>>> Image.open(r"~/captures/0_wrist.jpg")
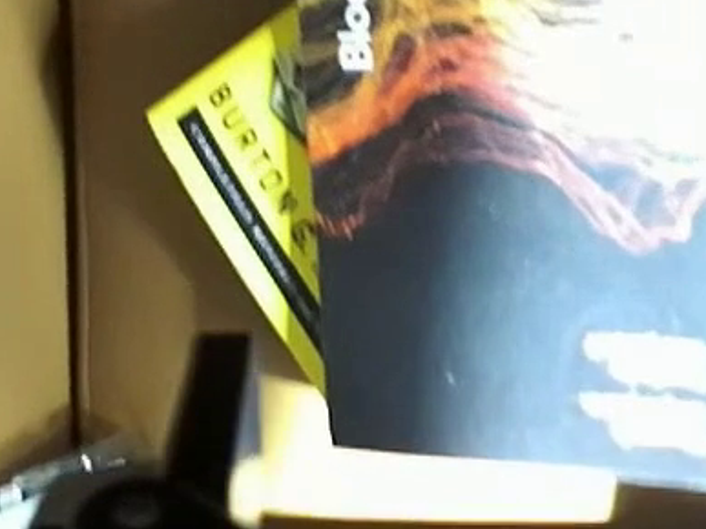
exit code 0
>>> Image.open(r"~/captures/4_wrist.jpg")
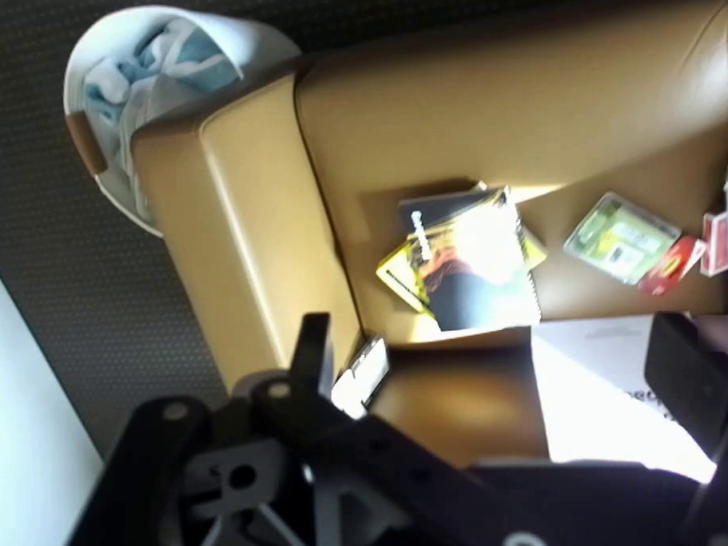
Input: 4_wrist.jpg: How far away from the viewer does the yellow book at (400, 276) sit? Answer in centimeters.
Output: roughly 87.7 cm
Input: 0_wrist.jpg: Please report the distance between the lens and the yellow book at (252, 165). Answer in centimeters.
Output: roughly 47.1 cm
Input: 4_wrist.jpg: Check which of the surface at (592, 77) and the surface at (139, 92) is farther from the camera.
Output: the surface at (139, 92)
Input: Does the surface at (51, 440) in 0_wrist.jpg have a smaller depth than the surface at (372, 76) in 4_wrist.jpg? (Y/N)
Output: Y
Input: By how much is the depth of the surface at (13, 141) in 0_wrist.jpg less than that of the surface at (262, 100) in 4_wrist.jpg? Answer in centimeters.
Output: 21.1 cm
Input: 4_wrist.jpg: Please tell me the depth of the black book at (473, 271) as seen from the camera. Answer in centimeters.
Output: roughly 81.5 cm
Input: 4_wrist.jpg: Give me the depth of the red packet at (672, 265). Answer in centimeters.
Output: roughly 77.4 cm
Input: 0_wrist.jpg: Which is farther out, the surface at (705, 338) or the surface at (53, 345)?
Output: the surface at (53, 345)
